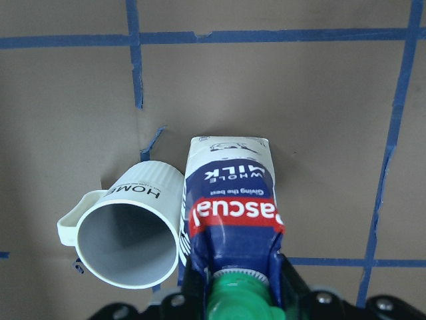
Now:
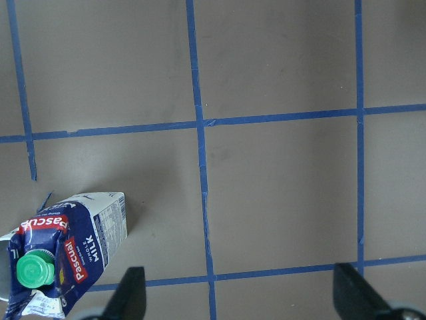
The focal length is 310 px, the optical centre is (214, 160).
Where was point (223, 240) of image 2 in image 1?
[401, 216]
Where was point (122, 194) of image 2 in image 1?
[266, 141]
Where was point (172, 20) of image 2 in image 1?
out of view
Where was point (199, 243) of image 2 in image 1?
[364, 216]
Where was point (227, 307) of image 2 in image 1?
hidden
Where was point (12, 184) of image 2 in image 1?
[107, 111]
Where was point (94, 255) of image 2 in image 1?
hidden
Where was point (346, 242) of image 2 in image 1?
out of view
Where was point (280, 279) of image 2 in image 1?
out of view
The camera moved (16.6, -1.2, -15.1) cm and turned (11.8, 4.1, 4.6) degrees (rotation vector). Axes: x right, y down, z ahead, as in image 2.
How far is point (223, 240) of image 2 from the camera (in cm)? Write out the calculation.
In image 1: (401, 216)
Lens distortion: small
With the camera's turn undone = (401, 216) rotated by (-11.8, -4.1, -4.6) degrees = (387, 267)
Parallax in x = 387 - 223 = 164 px
Pixels from centre = 387 - 214 = 173 px
Depth = (focal length * move right - pixels from centre * move ahead) / parallax = (310 * 16.6 - 173 * (-15.1)) / 164 = (5146 - (-2612.3)) / 164 = 7758.3 / 164 = 47.3 cm
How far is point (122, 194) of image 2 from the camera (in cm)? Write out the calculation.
In image 1: (266, 141)
Lens distortion: small
With the camera's turn undone = (266, 141) rotated by (-11.8, -4.1, -4.6) degrees = (245, 202)
Parallax in x = 245 - 122 = 123 px
Pixels from centre = 245 - 214 = 31 px
Depth = (focal length * move right - pixels from centre * move ahead) / parallax = (310 * 16.6 - 31 * (-15.1)) / 123 = (5146 - (-468.1)) / 123 = 5614.1 / 123 = 45.6 cm
